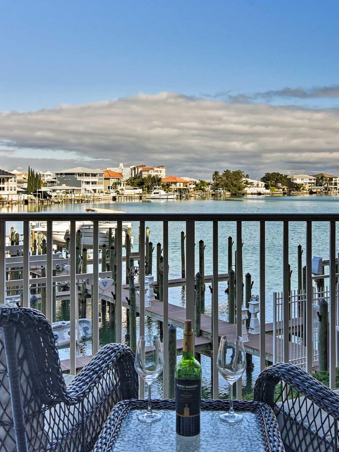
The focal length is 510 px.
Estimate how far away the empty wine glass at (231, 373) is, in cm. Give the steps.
Opposite edges: (235, 335), (235, 422)
Real size ~ 25.7 cm
Apparent size = 422 - 335 = 87 px
Distance from the camera = focal length * real size / apparent size = 510 * 25.7 / 87 = 150.7 cm
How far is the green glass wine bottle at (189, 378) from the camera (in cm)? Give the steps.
Opposite edges: (188, 320), (188, 436)
Real size ~ 32.1 cm
Apparent size = 436 - 320 = 116 px
Distance from the camera = focal length * real size / apparent size = 510 * 32.1 / 116 = 141.1 cm
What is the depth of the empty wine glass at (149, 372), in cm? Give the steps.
Opposite edges: (154, 336), (154, 421)
Real size ~ 26.0 cm
Apparent size = 421 - 336 = 85 px
Distance from the camera = focal length * real size / apparent size = 510 * 26.0 / 85 = 156.0 cm
